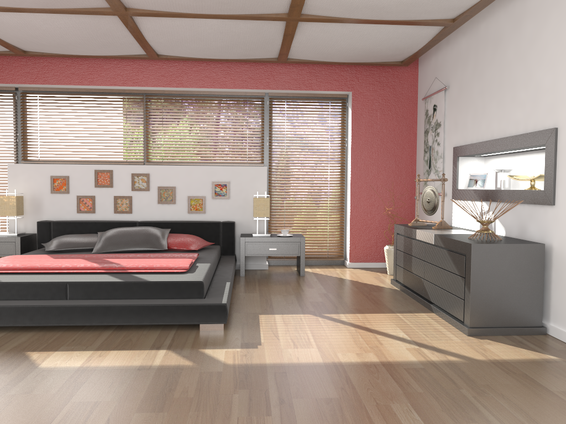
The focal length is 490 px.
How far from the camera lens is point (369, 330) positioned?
3.31 metres

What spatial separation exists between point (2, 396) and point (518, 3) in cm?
415

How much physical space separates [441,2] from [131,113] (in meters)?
3.71

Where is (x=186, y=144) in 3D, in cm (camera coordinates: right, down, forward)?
(-115, -81, 587)

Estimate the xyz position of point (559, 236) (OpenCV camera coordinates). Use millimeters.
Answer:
(1796, 160, 3183)

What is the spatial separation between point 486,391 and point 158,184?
4.21m

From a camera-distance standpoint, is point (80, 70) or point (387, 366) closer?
point (387, 366)

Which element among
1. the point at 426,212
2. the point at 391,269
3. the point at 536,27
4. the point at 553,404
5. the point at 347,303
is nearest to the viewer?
the point at 553,404

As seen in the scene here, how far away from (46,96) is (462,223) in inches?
190

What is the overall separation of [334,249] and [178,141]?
2318mm

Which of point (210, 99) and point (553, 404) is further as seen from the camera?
point (210, 99)

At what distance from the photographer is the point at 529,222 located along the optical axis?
3.52m

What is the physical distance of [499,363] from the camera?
2714mm

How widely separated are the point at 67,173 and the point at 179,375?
378cm

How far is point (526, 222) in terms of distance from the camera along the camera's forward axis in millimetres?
3563

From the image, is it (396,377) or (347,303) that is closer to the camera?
(396,377)

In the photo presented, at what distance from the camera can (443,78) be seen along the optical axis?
5105 millimetres

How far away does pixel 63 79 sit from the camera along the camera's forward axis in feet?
18.2

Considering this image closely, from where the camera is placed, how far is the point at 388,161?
19.3ft

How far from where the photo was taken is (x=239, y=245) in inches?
224

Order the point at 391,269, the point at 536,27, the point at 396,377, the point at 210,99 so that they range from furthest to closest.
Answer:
1. the point at 210,99
2. the point at 391,269
3. the point at 536,27
4. the point at 396,377

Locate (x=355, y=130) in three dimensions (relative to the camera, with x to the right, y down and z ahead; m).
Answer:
(0.86, -0.98, 5.83)

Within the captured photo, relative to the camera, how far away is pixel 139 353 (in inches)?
112
